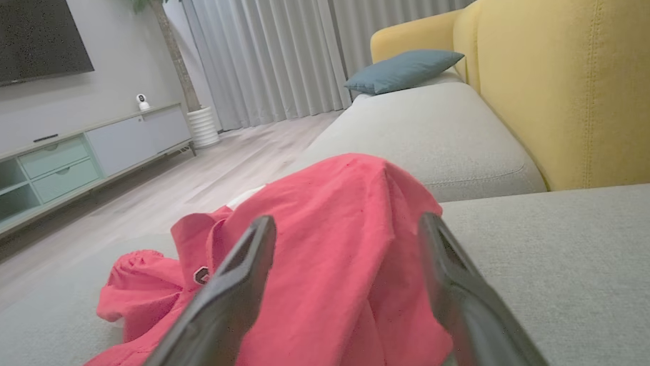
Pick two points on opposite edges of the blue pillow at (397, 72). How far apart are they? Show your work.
Physical size ≈ 51.0 cm
Edges: (354, 89), (453, 52)
Size in the image = √((453 - 354)² + (89 - 52)²) = 106 px
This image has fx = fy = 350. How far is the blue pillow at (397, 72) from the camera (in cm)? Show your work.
Distance = focal length · physical size / size in the image = 350 · 51.0 / 106 = 168.4 cm
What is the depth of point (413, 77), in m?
1.645
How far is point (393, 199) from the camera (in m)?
0.241
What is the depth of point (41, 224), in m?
2.241
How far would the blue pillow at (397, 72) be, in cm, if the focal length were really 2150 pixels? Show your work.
Distance = focal length · physical size / size in the image = 2150 · 51.0 / 106 = 1034.4 cm
